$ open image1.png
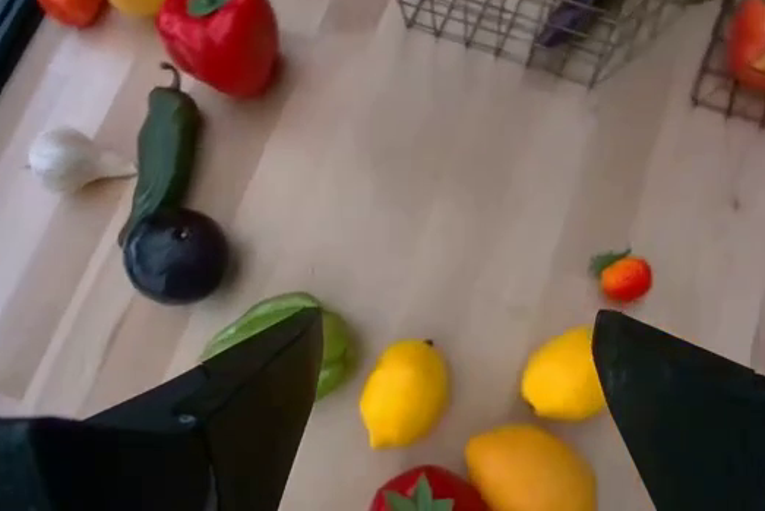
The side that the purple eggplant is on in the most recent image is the right.
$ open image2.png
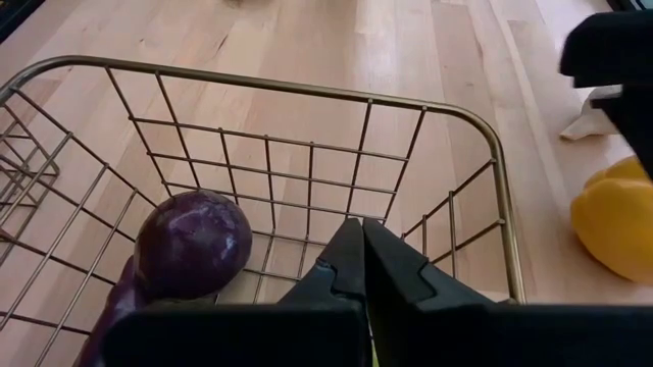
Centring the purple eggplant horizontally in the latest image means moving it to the right.
